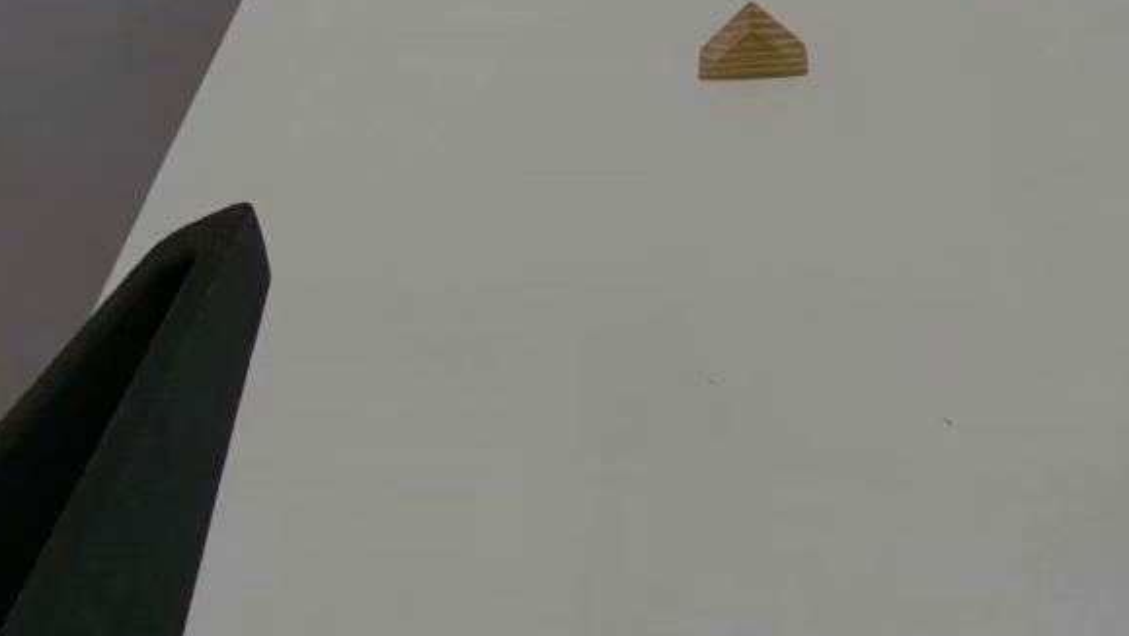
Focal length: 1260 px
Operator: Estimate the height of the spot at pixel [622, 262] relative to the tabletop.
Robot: 0 mm
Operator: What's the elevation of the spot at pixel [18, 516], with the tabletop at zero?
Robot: 252 mm
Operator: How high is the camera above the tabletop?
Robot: 317 mm
